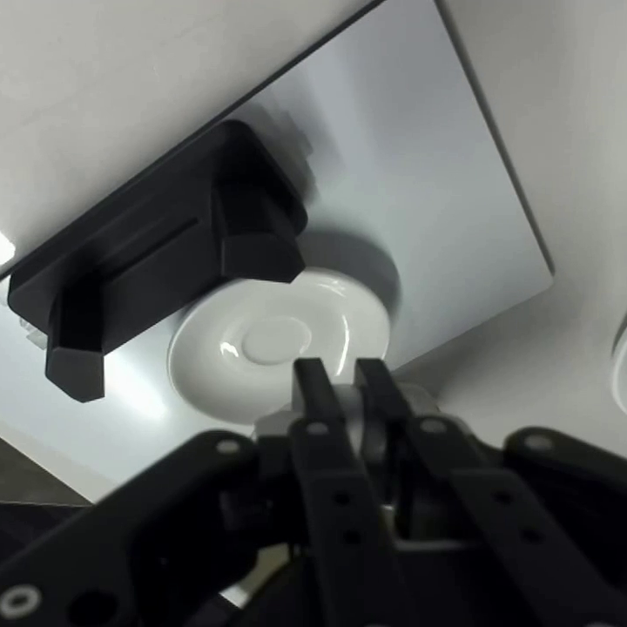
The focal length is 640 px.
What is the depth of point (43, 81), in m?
0.244
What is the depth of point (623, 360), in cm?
38.8
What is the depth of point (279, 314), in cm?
32.8
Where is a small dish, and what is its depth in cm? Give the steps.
Pixel: (261, 323)
Endpoints: (171, 383), (375, 295)
Apparent size = sqrt((375 - 171)**2 + (383 - 295)**2) = 222 px
Physical size ~ 11.6 cm
Distance from the camera = focal length * physical size / apparent size = 640 * 11.6 / 222 = 33.4 cm
